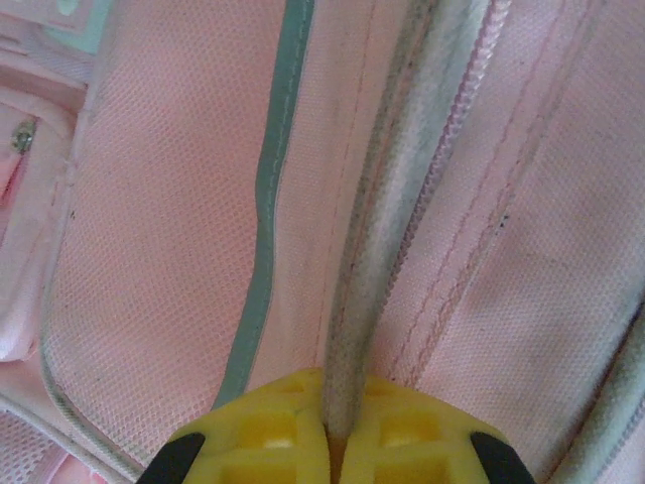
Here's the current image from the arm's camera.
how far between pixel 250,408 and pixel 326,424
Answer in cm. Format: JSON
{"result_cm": 1.4}
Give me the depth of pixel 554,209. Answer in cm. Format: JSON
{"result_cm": 8.7}
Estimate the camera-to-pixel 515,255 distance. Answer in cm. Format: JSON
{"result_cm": 8.9}
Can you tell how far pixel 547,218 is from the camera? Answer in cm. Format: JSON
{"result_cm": 8.7}
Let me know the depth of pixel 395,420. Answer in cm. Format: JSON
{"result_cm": 7.0}
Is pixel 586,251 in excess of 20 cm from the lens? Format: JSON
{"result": false}
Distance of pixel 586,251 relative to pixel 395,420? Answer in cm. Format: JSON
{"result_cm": 5.5}
